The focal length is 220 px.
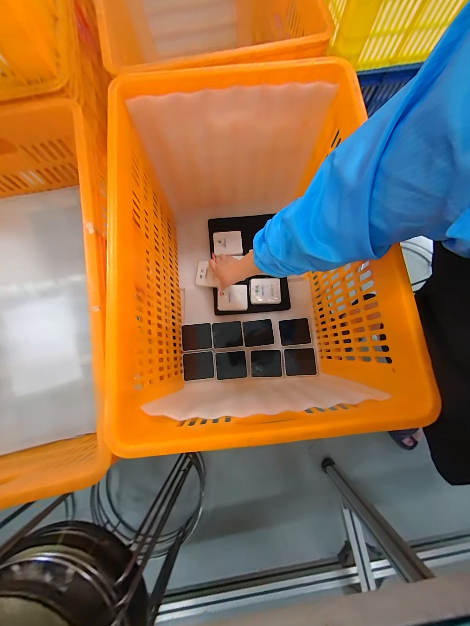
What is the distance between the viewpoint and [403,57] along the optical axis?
590 mm

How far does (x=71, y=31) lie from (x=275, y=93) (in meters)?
0.49

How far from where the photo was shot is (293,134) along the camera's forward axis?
0.53 m

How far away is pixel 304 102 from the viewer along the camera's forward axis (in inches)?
18.30

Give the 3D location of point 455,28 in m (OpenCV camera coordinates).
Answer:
(0.169, -0.218, 0.165)

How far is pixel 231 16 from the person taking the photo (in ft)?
2.67

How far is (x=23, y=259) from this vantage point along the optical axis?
1.782 feet

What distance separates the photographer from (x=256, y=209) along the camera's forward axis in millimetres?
749

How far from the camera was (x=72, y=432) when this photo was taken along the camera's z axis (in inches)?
19.35

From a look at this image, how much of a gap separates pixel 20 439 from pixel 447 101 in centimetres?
83.4

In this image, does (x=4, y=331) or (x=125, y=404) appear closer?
(x=125, y=404)

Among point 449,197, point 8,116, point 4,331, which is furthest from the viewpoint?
point 4,331

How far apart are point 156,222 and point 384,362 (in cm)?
61.3

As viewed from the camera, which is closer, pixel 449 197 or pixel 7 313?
pixel 449 197

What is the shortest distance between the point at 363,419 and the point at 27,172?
0.86 metres

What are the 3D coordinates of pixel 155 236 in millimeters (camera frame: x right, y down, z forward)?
(-200, -192, 539)

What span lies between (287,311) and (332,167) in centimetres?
44.8

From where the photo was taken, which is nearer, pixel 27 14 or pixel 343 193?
pixel 343 193

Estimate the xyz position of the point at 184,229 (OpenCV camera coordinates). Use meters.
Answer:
(-0.178, -0.295, 0.763)

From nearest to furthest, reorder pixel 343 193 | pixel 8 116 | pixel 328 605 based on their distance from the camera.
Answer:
1. pixel 328 605
2. pixel 343 193
3. pixel 8 116

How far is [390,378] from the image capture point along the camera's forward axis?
0.36 m

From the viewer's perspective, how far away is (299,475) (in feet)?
2.69

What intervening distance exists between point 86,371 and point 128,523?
620 mm
